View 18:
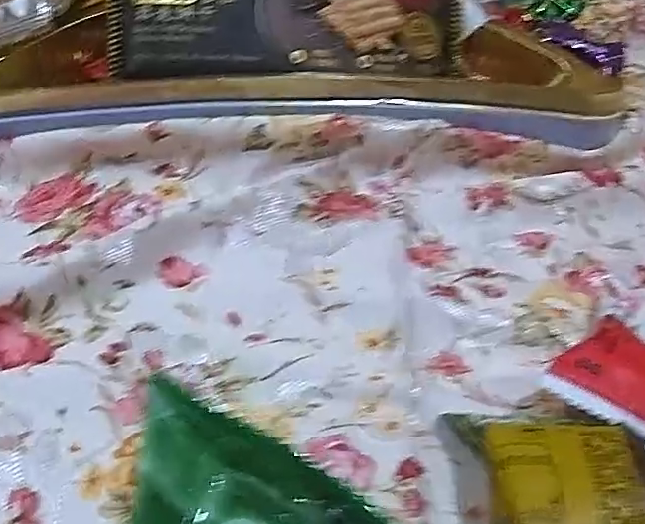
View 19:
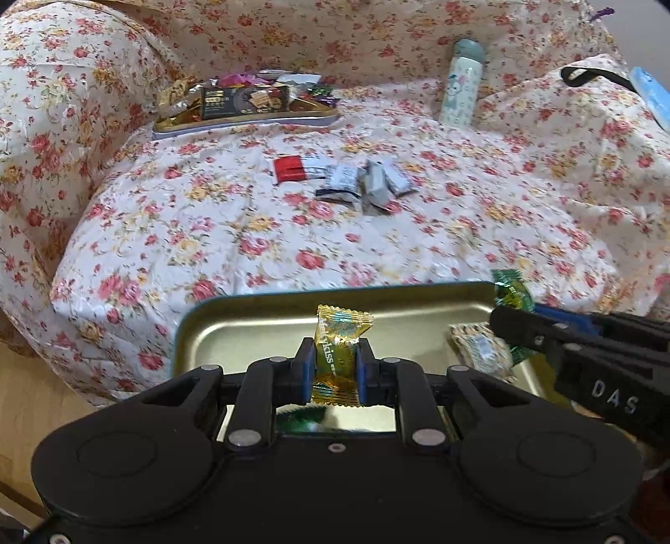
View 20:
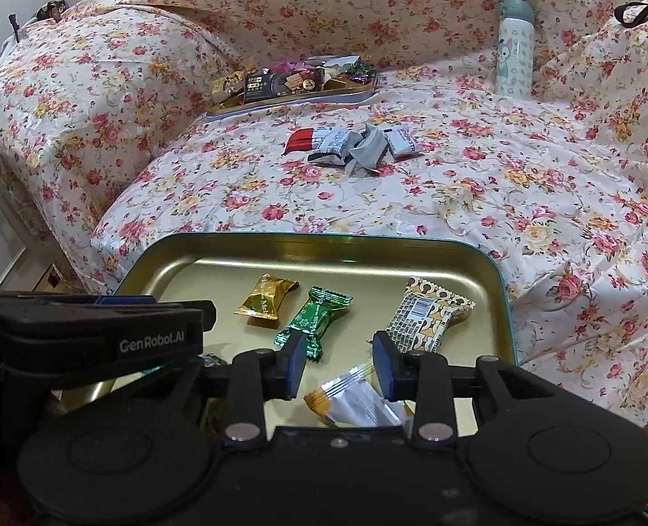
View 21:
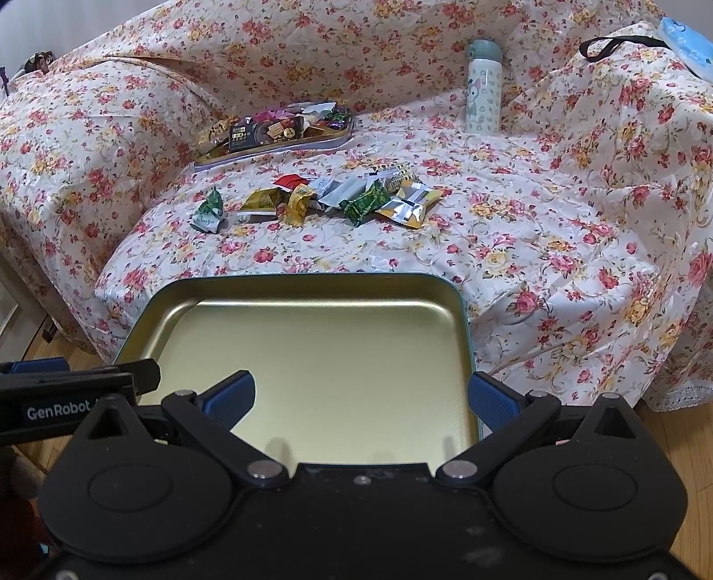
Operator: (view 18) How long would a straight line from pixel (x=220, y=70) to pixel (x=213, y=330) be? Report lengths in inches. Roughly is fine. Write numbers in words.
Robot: four inches
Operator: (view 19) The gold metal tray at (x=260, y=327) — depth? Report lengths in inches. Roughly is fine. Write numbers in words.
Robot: ten inches
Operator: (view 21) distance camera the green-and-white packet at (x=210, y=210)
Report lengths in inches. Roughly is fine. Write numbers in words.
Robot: fifteen inches
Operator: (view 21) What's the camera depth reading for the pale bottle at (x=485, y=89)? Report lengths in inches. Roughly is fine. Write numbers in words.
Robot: nineteen inches
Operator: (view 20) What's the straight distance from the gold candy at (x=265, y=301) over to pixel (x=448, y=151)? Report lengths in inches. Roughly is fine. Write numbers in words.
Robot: ten inches
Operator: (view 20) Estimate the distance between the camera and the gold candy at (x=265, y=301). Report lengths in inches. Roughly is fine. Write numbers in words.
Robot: ten inches
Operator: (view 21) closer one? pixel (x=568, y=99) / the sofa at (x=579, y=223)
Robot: the sofa at (x=579, y=223)
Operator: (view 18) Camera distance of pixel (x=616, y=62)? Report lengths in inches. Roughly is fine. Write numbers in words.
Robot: twelve inches
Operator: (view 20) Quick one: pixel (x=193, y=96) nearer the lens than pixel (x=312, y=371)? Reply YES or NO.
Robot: NO
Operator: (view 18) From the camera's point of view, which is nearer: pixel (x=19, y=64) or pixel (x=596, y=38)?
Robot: pixel (x=19, y=64)
